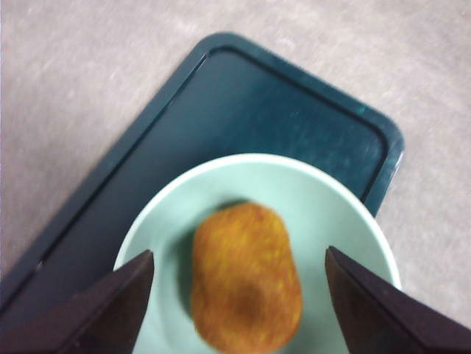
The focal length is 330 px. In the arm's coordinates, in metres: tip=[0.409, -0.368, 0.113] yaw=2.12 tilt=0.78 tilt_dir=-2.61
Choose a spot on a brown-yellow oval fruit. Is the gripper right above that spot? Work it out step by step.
Brown-yellow oval fruit: at (246, 287)
Where the gripper would land: (242, 271)
Error right in the picture ≈ 0.002 m
Error up in the picture ≈ -0.007 m
Picture right, in the arm's axes = (cos(yaw), sin(yaw)) = (cos(2.12), sin(2.12)) = (-0.522, 0.853)
Picture up, in the arm's axes = (-sin(yaw), cos(yaw)) = (-0.853, -0.522)
Move = error right × picture right + error up × picture up = 0.002 × (-0.522, 0.853) + (-0.007) × (-0.853, -0.522) = (0.005, 0.005) m
Target = tip + move = (0.409, -0.368) + (0.005, 0.005) = (0.414, -0.363) m
Length of the move = √(0.005² + 0.005²) = 0.007 m
Lined up (within 0.02 m)? 0.007 < 0.02, so yes
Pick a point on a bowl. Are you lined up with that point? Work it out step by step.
Bowl: at (322, 215)
Where the gripper would land: (242, 271)
Error right in the picture ≈ 0.043 m
Error up in the picture ≈ 0.030 m
Picture right, in the arm's axes = (cos(yaw), sin(yaw)) = (cos(2.12), sin(2.12)) = (-0.522, 0.853)
Picture up, in the arm's axes = (-sin(yaw), cos(yaw)) = (-0.853, -0.522)
Move = error right × picture right + error up × picture up = 0.043 × (-0.522, 0.853) + 0.030 × (-0.853, -0.522) = (-0.048, 0.021) m
Target = tip + move = (0.409, -0.368) + (-0.048, 0.021) = (0.361, -0.347) m
Length of the move = √((-0.048)² + 0.021²) = 0.052 m
Lined up (within 0.02 m)? 0.052 ≥ 0.02, so no
